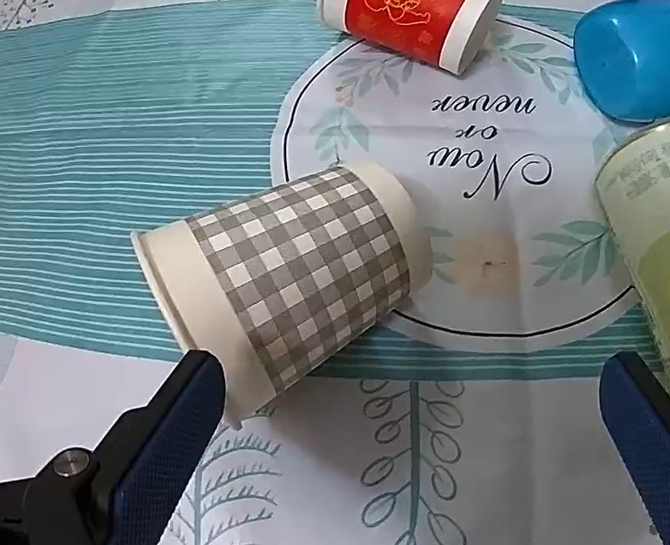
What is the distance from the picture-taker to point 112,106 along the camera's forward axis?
0.26 meters

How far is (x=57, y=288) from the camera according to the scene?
21.8 cm

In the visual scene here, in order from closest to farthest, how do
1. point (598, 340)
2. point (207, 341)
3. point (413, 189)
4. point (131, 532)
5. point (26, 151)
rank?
point (131, 532), point (207, 341), point (598, 340), point (413, 189), point (26, 151)

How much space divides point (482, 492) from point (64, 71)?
328 millimetres

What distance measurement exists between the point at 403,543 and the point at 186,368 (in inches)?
4.31

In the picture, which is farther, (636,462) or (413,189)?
(413,189)

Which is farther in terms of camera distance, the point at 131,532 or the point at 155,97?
the point at 155,97

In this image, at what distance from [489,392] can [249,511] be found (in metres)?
0.10

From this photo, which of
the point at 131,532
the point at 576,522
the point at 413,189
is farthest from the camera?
the point at 413,189

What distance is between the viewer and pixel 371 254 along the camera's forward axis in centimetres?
15.6

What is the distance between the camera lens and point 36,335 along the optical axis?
20.9 centimetres

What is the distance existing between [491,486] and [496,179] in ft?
0.43

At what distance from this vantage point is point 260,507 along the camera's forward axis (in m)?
0.17

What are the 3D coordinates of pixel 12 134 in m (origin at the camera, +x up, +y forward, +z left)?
(0.077, 0.263, 0.202)

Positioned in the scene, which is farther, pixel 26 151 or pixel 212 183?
pixel 26 151

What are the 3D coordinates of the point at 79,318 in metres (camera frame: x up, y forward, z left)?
(-0.023, 0.211, 0.115)

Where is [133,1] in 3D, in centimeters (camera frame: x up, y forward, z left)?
(18.4, 30.6, 14.9)

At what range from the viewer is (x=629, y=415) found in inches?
3.54

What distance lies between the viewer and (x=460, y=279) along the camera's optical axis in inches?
8.01

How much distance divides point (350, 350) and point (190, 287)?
0.258ft

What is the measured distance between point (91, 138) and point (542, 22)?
0.27 m

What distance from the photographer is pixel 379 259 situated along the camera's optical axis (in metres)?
0.16

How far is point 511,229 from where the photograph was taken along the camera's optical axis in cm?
21.0
